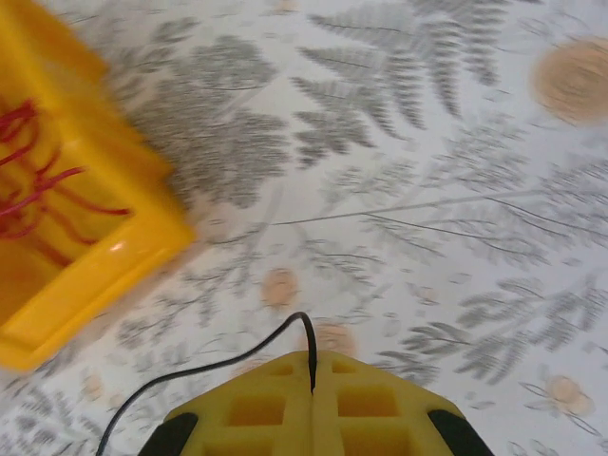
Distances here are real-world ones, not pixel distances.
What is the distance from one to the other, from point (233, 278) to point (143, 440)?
103 millimetres

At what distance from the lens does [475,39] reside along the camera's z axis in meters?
0.184

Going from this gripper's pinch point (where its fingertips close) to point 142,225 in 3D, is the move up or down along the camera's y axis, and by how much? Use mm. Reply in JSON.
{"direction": "up", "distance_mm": 37}

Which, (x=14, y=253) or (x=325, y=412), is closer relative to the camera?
(x=325, y=412)

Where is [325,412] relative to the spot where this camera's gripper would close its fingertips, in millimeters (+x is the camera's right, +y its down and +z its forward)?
(2, -4, -30)

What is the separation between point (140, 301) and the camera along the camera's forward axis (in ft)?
0.702

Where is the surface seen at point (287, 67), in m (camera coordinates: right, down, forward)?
(-0.011, -0.090, 0.208)

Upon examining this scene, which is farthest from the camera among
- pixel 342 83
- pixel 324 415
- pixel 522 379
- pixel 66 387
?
pixel 66 387

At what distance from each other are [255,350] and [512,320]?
12.4 centimetres

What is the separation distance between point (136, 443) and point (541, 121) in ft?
0.879

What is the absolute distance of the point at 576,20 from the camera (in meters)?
0.173

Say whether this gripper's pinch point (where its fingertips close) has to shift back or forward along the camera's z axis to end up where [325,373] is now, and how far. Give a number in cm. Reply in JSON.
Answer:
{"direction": "back", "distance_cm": 1.7}

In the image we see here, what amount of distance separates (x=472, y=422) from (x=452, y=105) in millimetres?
148

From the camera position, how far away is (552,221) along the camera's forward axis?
0.165m

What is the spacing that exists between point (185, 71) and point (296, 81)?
73 millimetres

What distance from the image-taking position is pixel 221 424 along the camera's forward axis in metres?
0.061

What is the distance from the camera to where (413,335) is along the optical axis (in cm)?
17.4

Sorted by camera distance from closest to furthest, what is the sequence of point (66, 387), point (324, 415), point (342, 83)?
point (324, 415) < point (342, 83) < point (66, 387)

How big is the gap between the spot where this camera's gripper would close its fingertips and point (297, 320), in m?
0.097

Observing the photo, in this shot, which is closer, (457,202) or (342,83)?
(457,202)

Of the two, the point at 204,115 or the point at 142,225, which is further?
the point at 204,115

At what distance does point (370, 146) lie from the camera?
191 mm

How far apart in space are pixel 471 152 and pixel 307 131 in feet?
0.275

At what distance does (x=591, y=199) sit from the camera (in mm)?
162

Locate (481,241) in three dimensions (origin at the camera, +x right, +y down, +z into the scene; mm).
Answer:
(81, 7, 172)

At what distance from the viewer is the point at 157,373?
0.674 feet

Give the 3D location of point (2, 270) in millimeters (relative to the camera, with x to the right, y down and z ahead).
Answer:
(-172, 24, 207)
